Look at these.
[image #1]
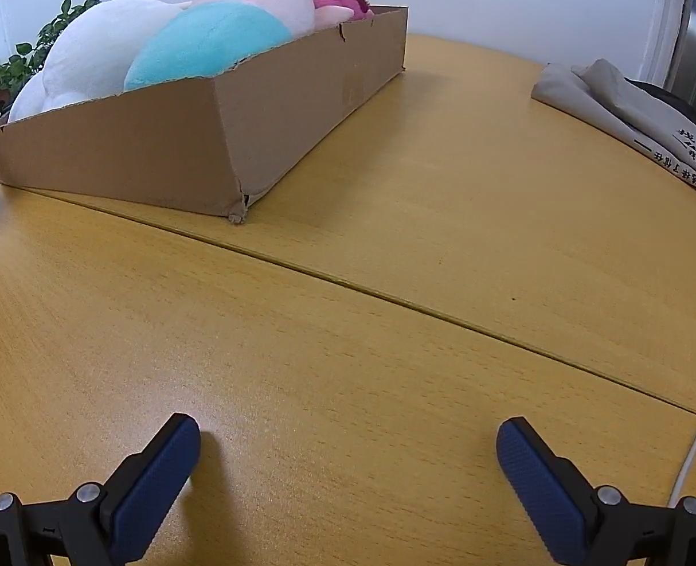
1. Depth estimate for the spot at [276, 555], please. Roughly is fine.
8 centimeters
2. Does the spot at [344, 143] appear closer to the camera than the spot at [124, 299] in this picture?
no
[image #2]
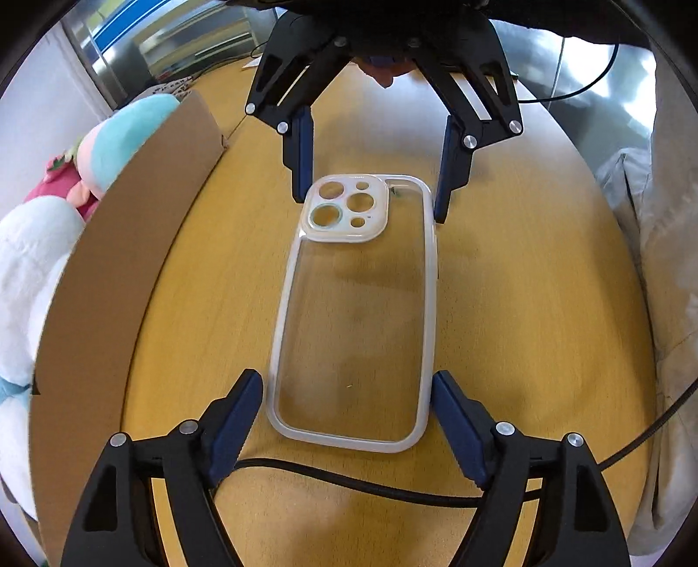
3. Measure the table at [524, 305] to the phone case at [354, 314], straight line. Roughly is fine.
10 centimeters
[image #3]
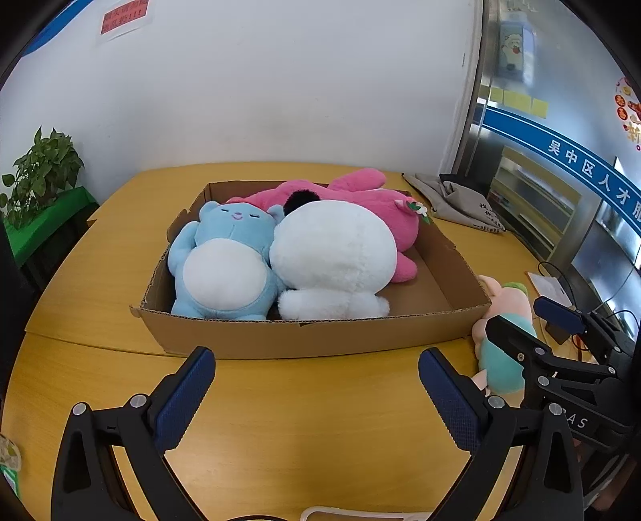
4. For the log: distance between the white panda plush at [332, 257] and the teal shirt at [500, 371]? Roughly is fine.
25 centimeters
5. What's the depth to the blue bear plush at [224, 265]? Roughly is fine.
25 centimeters
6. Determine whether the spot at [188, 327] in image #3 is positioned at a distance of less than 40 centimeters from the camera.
yes
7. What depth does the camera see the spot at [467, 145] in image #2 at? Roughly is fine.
12 centimeters
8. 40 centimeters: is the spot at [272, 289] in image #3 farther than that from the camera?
no
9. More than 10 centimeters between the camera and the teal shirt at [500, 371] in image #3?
yes
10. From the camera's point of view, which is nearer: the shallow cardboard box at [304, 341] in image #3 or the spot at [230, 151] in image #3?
the shallow cardboard box at [304, 341] in image #3
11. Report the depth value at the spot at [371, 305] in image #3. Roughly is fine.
28 centimeters
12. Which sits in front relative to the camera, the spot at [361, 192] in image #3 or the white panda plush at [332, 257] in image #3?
the white panda plush at [332, 257] in image #3
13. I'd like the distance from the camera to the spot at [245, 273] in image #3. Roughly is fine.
26 centimeters
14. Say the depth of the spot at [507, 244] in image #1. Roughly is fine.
17 centimeters
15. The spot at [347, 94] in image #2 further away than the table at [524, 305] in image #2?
yes
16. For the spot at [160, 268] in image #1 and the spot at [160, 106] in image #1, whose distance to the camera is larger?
the spot at [160, 268] in image #1
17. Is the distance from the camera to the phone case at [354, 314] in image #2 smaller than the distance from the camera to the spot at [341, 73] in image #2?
yes
